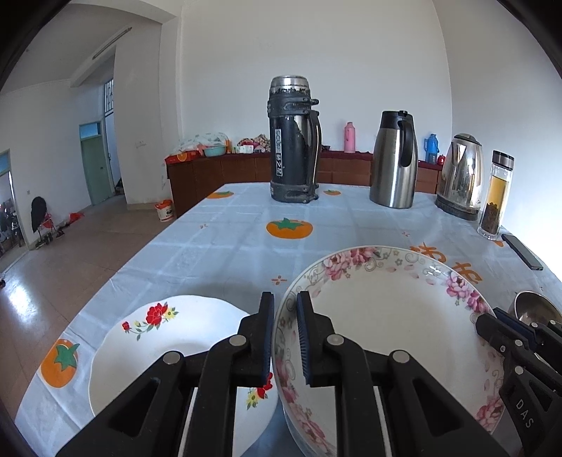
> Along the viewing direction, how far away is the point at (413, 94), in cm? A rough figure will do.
Looking through the camera, the point at (413, 94) is about 177 cm away.
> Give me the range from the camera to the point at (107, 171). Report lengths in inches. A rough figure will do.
The camera sees the point at (107, 171) at a depth of 164 in.
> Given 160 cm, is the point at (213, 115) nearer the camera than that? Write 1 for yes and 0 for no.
0
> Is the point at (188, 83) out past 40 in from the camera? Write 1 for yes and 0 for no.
1
